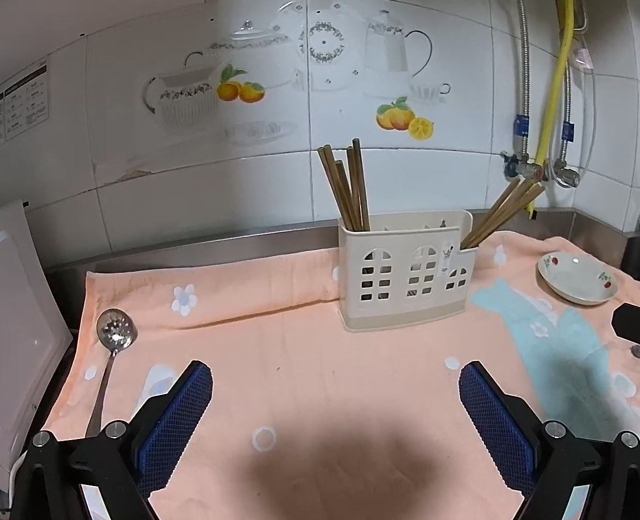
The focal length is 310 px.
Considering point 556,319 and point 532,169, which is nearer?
point 556,319

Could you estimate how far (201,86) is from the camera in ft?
1.137

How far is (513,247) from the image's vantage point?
52.2cm

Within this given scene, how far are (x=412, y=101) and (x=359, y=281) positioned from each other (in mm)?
288

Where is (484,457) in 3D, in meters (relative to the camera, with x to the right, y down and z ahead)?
(0.152, 0.183, 0.213)

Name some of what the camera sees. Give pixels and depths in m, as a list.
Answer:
- peach towel (333,404): 0.294 m
- metal slotted spoon (113,349): 0.367 m
- white dish (578,279): 0.458 m
- cream utensil holder (405,274): 0.373 m

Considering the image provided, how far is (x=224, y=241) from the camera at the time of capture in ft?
1.382

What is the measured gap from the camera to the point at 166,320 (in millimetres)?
412

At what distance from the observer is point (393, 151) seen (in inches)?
17.44

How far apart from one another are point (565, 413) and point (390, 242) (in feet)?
0.972

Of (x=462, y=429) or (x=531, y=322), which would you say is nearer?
(x=462, y=429)

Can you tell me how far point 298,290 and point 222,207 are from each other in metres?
0.163

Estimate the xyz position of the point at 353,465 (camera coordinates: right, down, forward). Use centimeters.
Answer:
(2.8, 18.2, 22.8)

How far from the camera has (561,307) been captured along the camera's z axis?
408 millimetres

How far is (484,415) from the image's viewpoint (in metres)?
0.081

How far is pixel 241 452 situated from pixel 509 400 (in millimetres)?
256

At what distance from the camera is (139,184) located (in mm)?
382
